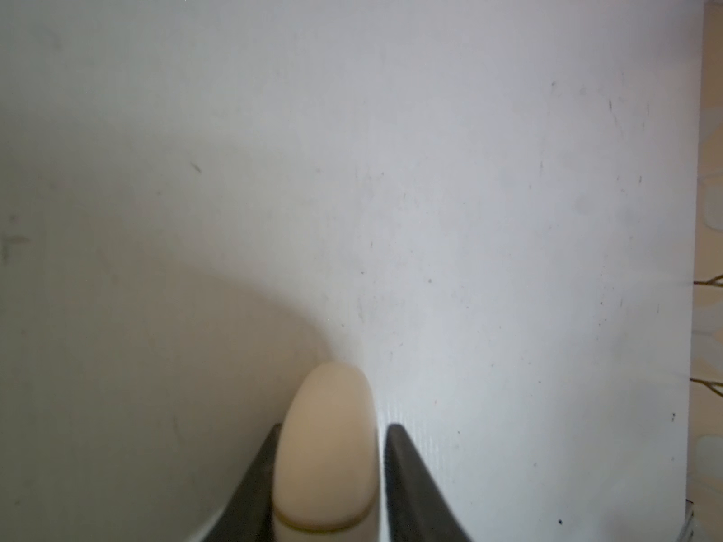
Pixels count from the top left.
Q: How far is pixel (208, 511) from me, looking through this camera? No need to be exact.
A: That's 8 cm.
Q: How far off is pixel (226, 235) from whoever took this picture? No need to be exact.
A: Somewhere near 8 cm.
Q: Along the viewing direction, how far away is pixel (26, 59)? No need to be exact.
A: It's about 6 cm away.
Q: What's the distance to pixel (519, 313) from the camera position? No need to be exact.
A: Depth: 18 cm.
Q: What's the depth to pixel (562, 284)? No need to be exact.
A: About 22 cm from the camera.
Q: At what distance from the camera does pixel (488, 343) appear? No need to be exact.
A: I'd estimate 16 cm.
